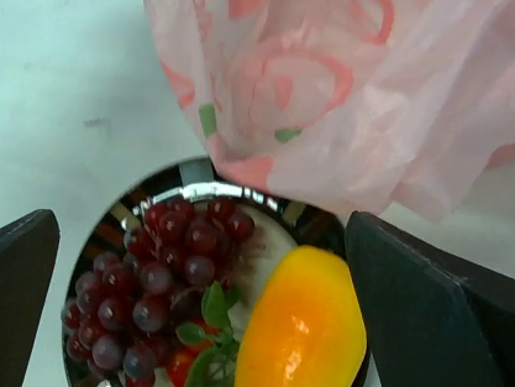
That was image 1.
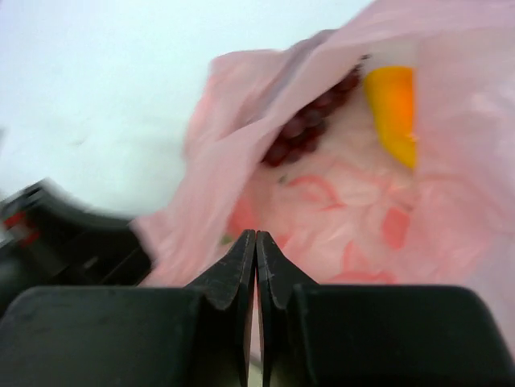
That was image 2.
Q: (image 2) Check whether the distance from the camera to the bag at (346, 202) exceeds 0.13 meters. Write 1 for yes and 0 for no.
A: 1
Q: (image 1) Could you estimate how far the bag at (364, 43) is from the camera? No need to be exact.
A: about 0.36 meters
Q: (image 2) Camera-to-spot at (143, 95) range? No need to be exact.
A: about 0.41 meters
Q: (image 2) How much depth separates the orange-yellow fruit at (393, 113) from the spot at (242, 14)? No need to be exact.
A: about 0.09 meters
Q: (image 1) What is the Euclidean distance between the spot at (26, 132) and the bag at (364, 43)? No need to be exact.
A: about 0.32 meters
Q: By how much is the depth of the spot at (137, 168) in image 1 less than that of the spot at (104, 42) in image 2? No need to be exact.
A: 0.06 meters
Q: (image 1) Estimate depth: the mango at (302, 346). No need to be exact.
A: about 0.26 meters
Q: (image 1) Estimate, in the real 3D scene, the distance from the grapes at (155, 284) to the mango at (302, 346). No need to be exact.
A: about 0.09 meters
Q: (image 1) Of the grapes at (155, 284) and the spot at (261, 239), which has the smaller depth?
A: the grapes at (155, 284)
